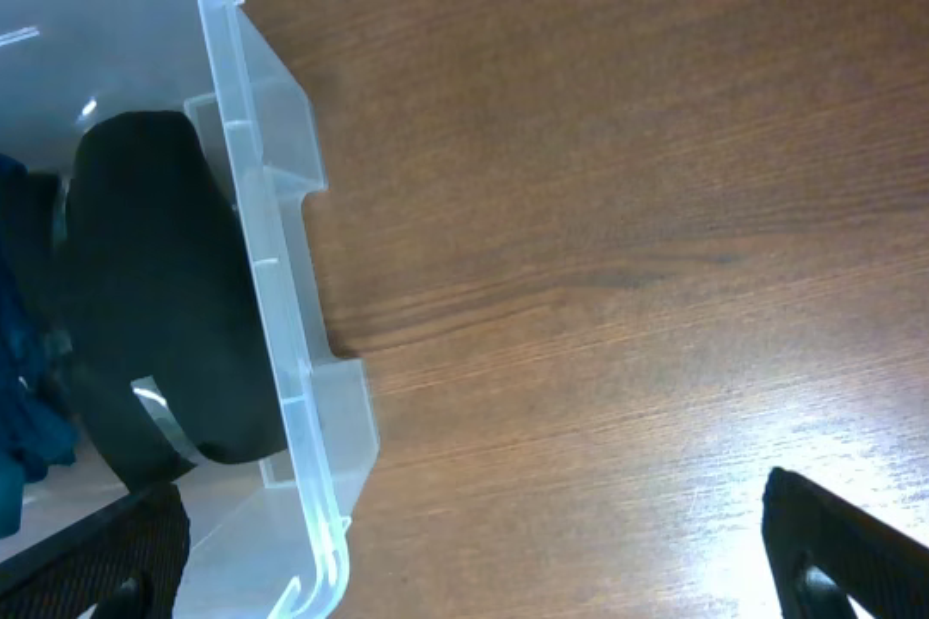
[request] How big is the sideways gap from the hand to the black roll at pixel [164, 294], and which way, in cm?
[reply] 13.9 cm to the left
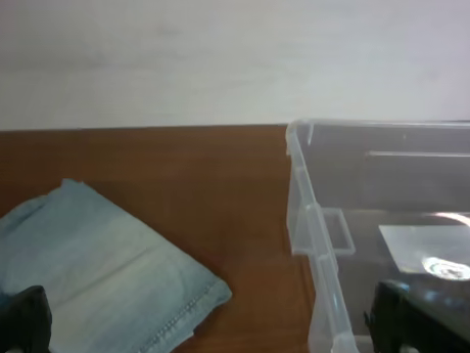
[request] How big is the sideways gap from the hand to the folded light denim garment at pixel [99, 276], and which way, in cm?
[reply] 11.6 cm to the left
